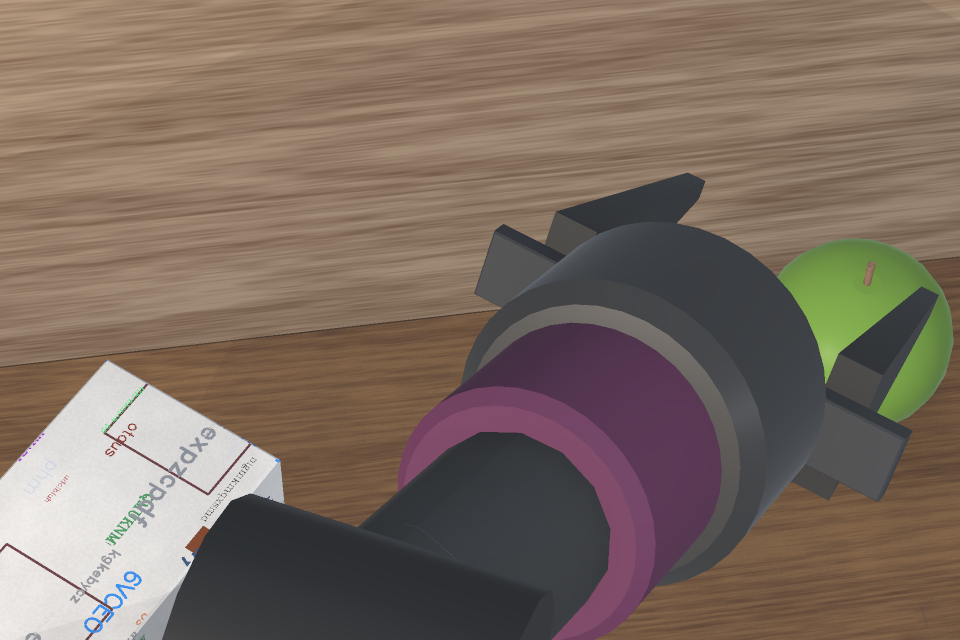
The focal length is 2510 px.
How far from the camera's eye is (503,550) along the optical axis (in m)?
0.478

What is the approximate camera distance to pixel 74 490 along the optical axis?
73.4 cm

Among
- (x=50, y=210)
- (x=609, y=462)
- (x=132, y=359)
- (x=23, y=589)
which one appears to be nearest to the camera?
(x=609, y=462)

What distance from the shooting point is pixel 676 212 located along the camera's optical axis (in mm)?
662

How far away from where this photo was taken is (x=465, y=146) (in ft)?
3.468

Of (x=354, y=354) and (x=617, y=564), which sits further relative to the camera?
(x=354, y=354)

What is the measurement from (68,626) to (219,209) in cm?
38.3

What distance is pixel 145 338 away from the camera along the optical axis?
1.136 m

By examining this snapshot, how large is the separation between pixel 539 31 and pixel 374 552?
575mm

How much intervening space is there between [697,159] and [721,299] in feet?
1.785

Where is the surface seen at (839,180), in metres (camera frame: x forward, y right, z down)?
(1.117, 0.160, -0.062)

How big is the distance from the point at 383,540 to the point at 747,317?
125 millimetres

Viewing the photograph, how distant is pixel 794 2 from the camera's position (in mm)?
1013

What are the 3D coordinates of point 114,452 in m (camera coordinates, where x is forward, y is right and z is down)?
(0.742, -0.108, 0.039)

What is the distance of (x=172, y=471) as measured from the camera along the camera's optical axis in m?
0.738

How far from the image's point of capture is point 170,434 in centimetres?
74.6

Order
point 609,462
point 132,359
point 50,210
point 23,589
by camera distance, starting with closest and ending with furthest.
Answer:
1. point 609,462
2. point 23,589
3. point 132,359
4. point 50,210

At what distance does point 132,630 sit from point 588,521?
0.795 feet

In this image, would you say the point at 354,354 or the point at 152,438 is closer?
the point at 152,438

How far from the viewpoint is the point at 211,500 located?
0.733 meters

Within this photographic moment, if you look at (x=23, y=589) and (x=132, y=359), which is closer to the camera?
(x=23, y=589)

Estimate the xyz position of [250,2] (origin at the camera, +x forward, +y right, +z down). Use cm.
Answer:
(96.5, -8.8, -12.2)

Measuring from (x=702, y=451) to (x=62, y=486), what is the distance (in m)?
0.266
